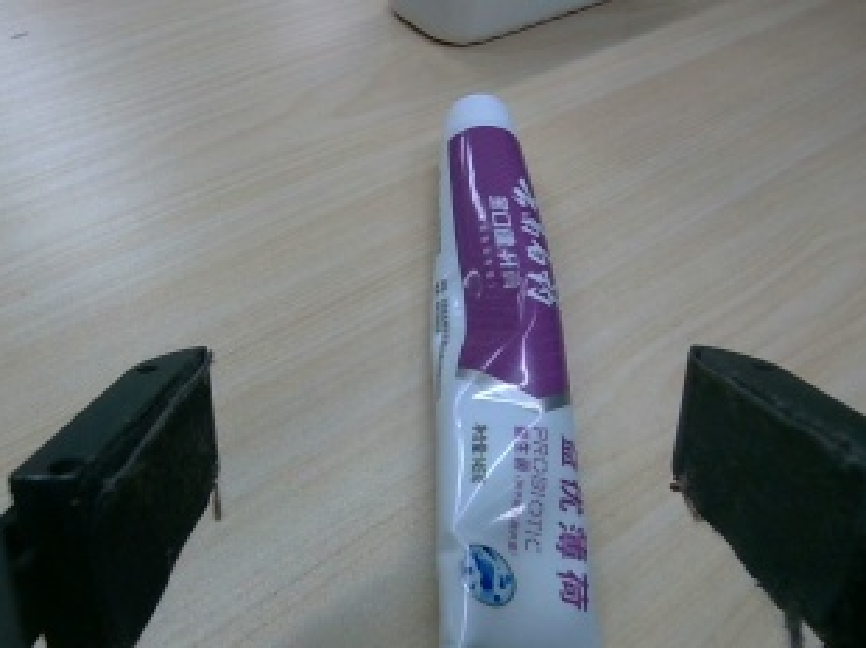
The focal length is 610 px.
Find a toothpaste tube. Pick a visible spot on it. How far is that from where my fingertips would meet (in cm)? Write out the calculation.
Where the fingertips would meet: at (451, 375), depth ≈ 11.4 cm
Toothpaste tube: at (512, 543), depth ≈ 12.8 cm
Ahead = object depth − fingertip depth = 12.8 − 11.4 = 1.4 cm
Right of the fingertips ≈ 1.4 cm
Down from the fingertips ≈ 3.7 cm
Straight-line distance = √(ahead² + right² + down²) = √(1.4² + 1.4² + 3.7²) = 4.2 cm
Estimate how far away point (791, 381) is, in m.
0.081
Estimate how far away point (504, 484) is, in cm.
13.5
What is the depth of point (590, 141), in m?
0.258
